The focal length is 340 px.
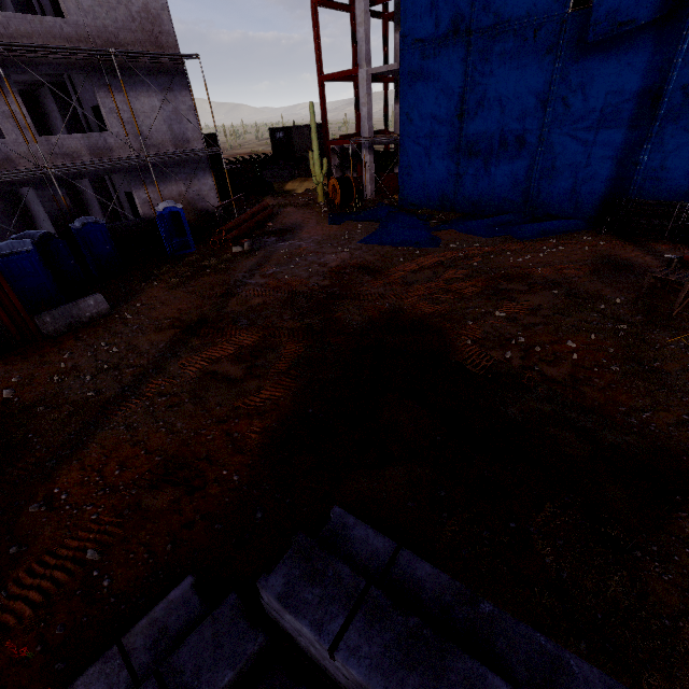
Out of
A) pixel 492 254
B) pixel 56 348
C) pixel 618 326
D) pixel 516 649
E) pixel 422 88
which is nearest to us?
pixel 516 649

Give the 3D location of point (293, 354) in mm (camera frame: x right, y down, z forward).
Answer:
(-1380, 276, 9297)

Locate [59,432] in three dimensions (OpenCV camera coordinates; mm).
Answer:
(-5999, 1848, 7258)

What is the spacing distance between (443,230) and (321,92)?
15.9 m

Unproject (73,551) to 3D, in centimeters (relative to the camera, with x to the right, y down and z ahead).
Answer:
(-395, 302, 502)

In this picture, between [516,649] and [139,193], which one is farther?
[139,193]

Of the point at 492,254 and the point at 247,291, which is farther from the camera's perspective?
the point at 492,254

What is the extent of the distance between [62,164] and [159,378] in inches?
541

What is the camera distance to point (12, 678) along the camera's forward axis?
391 centimetres

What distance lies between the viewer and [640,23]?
12.5 m

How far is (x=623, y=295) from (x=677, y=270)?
131 cm

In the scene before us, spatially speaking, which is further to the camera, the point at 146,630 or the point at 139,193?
the point at 139,193

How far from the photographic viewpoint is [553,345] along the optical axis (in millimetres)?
8508

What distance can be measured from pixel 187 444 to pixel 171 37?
68.6 ft

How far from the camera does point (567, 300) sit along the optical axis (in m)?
10.3

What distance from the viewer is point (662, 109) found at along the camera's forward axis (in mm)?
13383

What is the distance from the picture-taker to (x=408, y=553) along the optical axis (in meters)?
3.63

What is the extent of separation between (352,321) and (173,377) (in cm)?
516

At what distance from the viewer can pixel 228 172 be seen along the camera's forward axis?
2816 cm

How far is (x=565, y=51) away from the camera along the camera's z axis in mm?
14406

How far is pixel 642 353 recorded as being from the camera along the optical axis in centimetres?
802

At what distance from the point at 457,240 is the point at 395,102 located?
16.3 metres

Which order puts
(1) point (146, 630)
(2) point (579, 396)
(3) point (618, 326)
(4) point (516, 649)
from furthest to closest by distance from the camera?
(3) point (618, 326) → (2) point (579, 396) → (1) point (146, 630) → (4) point (516, 649)
